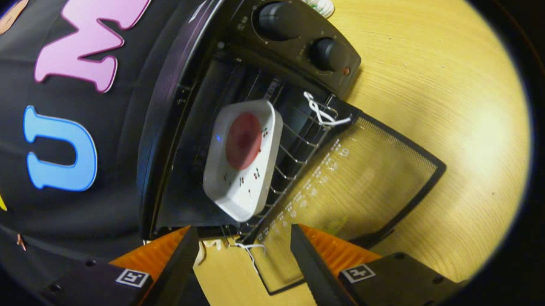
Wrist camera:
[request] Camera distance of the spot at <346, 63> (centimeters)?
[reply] Approximately 17.1 cm.
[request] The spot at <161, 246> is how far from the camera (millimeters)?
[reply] Approximately 100 mm.
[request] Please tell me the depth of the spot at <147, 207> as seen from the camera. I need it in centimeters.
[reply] Approximately 16.6 cm.
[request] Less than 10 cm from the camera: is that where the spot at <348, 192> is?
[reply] No.
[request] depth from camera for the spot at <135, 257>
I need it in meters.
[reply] Approximately 0.079 m.
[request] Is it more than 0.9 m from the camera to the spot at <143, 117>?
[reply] No.
